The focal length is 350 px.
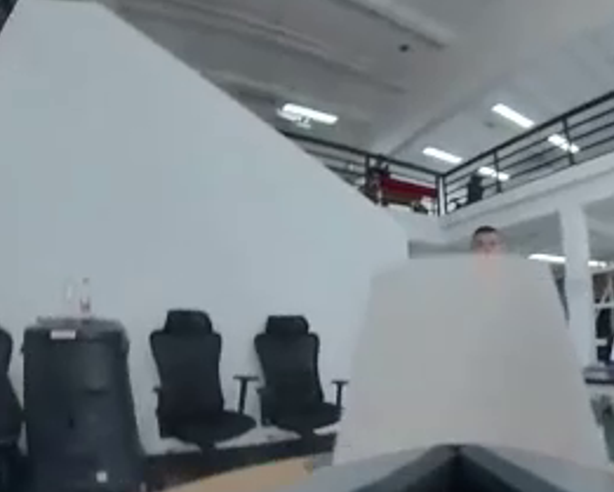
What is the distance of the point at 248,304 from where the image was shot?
267.3cm

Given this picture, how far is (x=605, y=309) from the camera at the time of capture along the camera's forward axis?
2823 millimetres

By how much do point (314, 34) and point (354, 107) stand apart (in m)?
1.617

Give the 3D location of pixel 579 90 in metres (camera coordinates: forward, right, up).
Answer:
(3.910, 3.759, 2.438)

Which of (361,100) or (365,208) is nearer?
(365,208)

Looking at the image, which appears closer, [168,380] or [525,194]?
[168,380]

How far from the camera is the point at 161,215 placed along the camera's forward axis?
2552mm

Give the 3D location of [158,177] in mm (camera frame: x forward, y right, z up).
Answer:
(2612, -1063, 479)

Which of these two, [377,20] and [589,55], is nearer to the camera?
[589,55]

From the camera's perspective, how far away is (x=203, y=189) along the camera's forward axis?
2.747 m

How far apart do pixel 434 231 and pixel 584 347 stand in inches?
103.15

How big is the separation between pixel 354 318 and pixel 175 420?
1594mm

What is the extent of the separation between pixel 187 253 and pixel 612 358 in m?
2.797

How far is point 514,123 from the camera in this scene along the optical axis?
4908mm

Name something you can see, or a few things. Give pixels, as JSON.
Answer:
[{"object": "shade", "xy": [462, 356]}]

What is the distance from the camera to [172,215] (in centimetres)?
259.6

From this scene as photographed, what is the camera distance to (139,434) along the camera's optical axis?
80.44 inches

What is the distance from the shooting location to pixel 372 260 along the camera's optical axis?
10.729 ft
